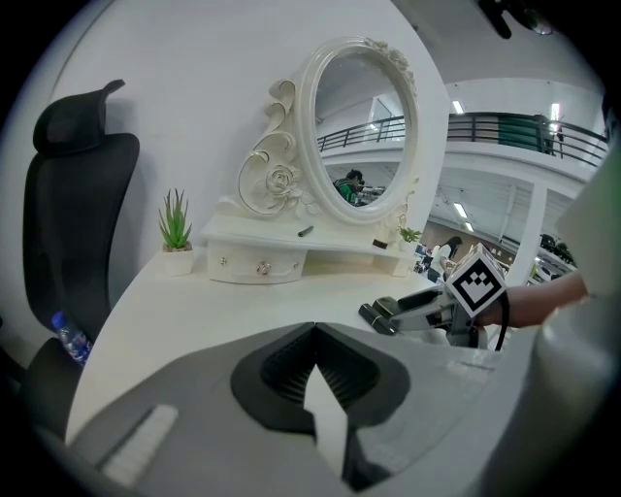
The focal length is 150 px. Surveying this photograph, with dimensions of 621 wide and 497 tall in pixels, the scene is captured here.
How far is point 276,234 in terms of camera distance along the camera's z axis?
248 millimetres

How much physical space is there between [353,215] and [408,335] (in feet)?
1.112

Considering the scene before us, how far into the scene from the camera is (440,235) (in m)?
3.867

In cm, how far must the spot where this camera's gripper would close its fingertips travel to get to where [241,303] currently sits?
14.2

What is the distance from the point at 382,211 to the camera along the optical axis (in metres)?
0.481

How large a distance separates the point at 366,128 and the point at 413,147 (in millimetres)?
4817

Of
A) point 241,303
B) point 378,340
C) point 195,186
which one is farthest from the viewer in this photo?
point 195,186

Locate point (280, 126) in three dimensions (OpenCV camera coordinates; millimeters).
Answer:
(-67, -263, 254)

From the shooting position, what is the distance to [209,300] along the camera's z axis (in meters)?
0.176

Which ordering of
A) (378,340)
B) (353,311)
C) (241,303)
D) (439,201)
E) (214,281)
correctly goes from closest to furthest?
(378,340)
(241,303)
(214,281)
(353,311)
(439,201)

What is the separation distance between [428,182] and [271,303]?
883 mm

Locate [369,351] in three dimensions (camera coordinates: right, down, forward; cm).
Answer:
(2.9, 5.3, 6.3)

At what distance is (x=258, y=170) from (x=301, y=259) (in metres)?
0.208

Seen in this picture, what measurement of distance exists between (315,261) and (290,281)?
0.157 m

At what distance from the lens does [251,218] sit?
0.309 metres

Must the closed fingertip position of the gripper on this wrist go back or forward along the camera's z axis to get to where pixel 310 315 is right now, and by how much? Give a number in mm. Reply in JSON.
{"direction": "forward", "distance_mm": 106}

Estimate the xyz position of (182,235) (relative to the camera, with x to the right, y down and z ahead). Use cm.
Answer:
(-20.8, -2.3, 19.0)

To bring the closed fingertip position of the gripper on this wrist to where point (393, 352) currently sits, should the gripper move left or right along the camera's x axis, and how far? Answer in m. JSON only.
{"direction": "right", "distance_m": 0.034}

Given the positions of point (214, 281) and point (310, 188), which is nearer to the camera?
point (214, 281)

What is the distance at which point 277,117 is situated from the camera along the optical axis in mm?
245

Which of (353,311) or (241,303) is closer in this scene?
(241,303)

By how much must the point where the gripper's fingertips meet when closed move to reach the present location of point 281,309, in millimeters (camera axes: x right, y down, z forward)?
(-54, 38, 101)

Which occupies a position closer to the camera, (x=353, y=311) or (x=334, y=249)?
(x=353, y=311)

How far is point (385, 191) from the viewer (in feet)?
1.752

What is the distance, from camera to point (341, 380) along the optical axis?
0.073 metres

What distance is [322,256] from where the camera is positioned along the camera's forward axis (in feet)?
1.450
